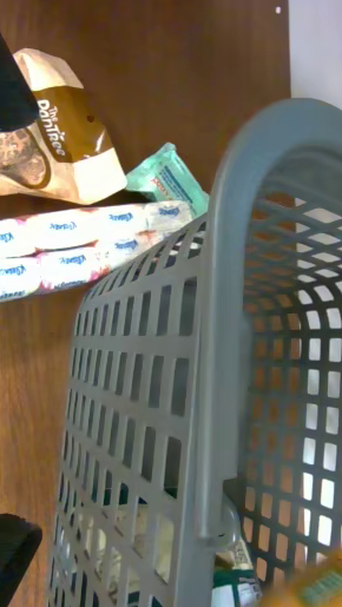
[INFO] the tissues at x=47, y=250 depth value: 31.0 cm
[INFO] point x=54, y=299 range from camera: 37.6 cm
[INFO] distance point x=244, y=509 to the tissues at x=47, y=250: 35.8 cm
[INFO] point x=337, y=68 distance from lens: 53.9 cm
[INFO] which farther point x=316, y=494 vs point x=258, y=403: Point x=258, y=403
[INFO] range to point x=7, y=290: 28.9 cm
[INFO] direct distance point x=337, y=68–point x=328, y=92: 2.7 cm
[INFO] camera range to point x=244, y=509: 43.0 cm
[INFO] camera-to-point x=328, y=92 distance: 55.0 cm
